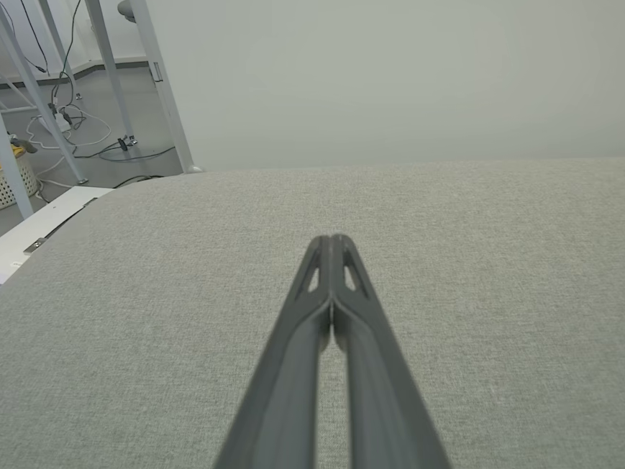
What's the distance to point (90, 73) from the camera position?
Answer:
2485mm
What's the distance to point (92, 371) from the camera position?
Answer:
247mm
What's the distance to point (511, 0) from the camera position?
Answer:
497mm
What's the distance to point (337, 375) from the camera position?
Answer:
225mm
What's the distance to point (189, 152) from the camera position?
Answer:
738mm
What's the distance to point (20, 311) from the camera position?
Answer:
305mm
